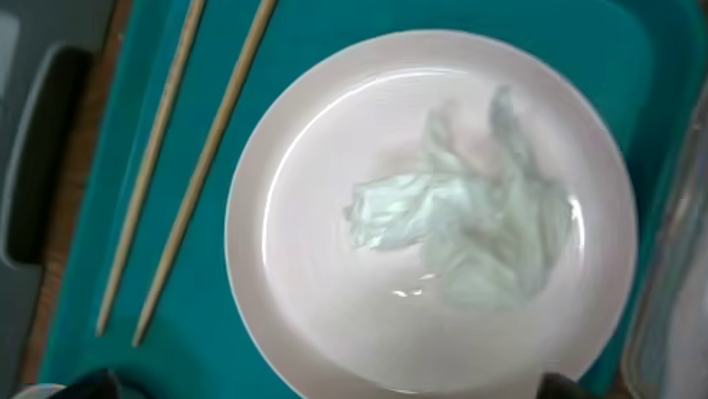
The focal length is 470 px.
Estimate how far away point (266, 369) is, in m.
0.26
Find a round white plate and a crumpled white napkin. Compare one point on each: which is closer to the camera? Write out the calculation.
Round white plate: at (317, 314), depth ≈ 24.3 cm
Crumpled white napkin: at (466, 228), depth ≈ 22.0 cm
Comparison: 22.0 < 24.3
Closer: crumpled white napkin
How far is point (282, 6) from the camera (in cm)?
26.7
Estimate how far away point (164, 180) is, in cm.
29.2
